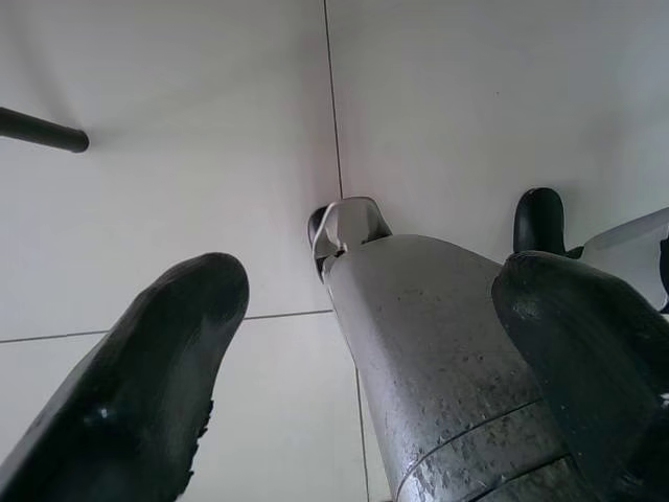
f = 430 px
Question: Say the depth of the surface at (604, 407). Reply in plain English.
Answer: Roughly 6.7 centimeters from the viewpoint.

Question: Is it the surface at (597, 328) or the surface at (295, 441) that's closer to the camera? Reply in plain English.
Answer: The nearer one is the surface at (597, 328).

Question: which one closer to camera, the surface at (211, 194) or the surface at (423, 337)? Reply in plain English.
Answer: The surface at (423, 337) is nearer the lens.

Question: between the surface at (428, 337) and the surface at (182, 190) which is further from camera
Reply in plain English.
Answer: It would be the surface at (182, 190).

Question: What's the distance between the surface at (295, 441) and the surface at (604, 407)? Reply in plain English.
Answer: It's about 69.8 centimeters.

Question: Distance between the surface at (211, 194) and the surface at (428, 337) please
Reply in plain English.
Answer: Just about 52.6 centimeters.

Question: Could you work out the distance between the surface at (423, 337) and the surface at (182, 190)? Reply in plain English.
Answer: Around 53.9 centimeters, point to point.

